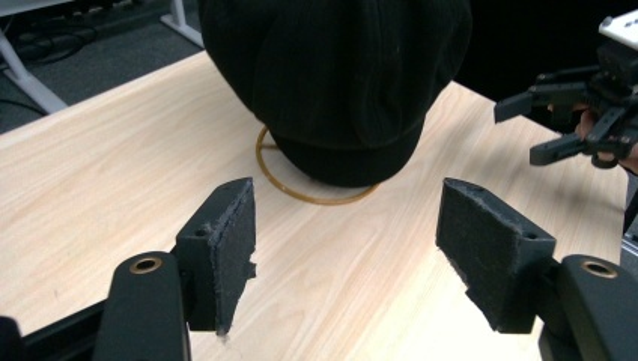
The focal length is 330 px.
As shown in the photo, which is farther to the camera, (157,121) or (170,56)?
(170,56)

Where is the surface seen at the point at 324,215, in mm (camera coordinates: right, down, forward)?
(5, 37, 344)

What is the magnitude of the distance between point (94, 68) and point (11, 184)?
1.431 m

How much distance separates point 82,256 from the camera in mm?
282

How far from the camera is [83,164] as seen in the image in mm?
342

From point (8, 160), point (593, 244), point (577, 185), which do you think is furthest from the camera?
point (577, 185)

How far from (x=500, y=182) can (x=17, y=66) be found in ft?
5.552

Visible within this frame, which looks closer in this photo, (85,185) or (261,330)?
(261,330)

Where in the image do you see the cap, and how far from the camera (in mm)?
(339, 68), 215 mm

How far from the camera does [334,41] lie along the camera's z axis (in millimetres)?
204

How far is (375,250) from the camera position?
12.87 inches

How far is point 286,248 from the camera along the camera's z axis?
314mm

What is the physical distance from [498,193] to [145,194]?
0.402 m

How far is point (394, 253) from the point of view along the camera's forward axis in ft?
1.075

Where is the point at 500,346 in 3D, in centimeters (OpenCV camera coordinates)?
(15.9, 14.5, 28.4)

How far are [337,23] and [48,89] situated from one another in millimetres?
1536

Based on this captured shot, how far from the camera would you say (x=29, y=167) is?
330 mm

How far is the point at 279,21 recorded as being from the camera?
0.203 meters
